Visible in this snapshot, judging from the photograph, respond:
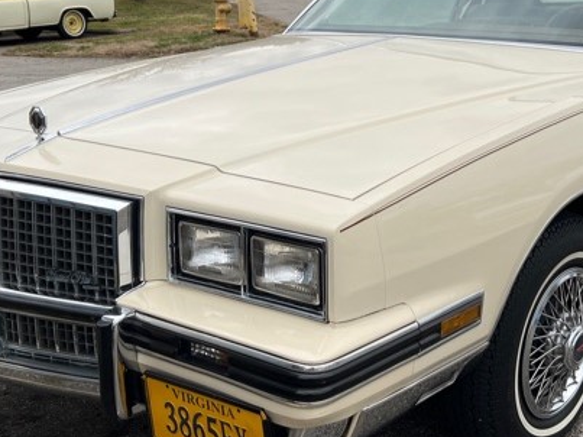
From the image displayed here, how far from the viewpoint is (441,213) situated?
7.21 ft

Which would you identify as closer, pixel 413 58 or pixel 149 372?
pixel 149 372

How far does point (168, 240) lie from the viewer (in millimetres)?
2247

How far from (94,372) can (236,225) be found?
56 centimetres

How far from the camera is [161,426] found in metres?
2.30

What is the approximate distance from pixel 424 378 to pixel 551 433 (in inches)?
29.9

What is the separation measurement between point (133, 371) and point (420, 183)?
786 mm

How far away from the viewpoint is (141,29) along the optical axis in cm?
1784

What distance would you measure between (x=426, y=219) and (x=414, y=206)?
49 millimetres

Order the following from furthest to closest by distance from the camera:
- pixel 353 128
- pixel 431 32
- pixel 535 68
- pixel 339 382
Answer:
pixel 431 32, pixel 535 68, pixel 353 128, pixel 339 382

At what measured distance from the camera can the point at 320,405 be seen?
2.01 m

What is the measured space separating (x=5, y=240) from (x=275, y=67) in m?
1.19

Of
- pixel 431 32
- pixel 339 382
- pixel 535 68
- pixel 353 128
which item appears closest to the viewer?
pixel 339 382

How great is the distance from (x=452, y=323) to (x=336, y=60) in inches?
54.3

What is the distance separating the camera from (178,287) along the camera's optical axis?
226cm

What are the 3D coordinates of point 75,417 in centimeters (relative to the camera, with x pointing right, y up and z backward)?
(-68, -63, -315)

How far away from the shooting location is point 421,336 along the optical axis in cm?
215

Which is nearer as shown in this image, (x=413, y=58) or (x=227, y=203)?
(x=227, y=203)

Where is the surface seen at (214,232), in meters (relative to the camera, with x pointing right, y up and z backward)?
(-0.17, -0.03, -2.19)

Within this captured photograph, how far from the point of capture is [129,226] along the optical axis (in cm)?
226

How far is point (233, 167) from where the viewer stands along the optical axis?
90.9 inches

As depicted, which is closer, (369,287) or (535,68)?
(369,287)

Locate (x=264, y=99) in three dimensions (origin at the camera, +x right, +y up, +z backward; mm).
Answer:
(-79, 347, -2840)
